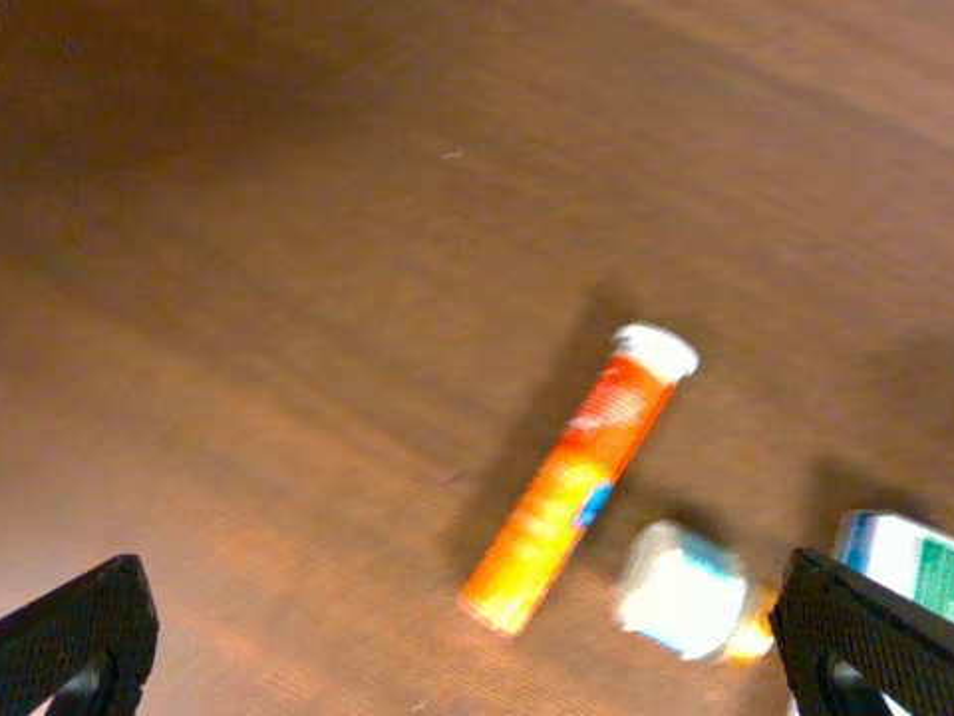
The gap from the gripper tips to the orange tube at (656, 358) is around 198 millimetres.
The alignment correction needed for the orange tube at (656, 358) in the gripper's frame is 79 millimetres right and 48 millimetres down.
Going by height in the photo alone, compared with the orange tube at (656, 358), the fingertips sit lower.
